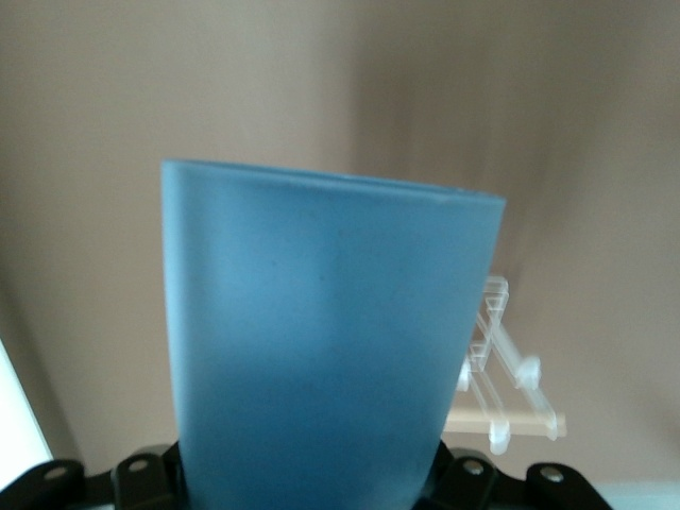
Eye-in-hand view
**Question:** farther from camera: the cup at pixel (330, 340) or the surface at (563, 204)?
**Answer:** The surface at (563, 204).

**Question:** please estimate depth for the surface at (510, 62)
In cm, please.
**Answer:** About 40.7cm.

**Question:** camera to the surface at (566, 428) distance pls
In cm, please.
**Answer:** About 66.7cm.

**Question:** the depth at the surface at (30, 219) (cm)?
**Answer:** About 45.6cm.

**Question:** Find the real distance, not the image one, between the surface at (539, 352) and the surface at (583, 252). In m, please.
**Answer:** About 0.160m.

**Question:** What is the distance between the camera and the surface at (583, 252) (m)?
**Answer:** About 0.514m.

